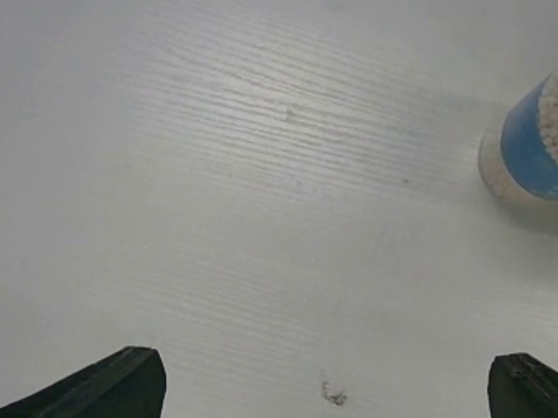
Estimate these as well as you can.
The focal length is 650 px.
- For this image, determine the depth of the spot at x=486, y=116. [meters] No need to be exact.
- around 0.37 m
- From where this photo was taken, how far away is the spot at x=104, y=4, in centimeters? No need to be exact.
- around 39 cm
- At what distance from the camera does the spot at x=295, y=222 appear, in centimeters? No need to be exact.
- around 36 cm
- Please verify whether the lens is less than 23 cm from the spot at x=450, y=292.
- no
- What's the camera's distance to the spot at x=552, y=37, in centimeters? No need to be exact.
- around 38 cm
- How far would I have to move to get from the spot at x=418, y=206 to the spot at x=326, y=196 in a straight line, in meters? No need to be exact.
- around 0.05 m
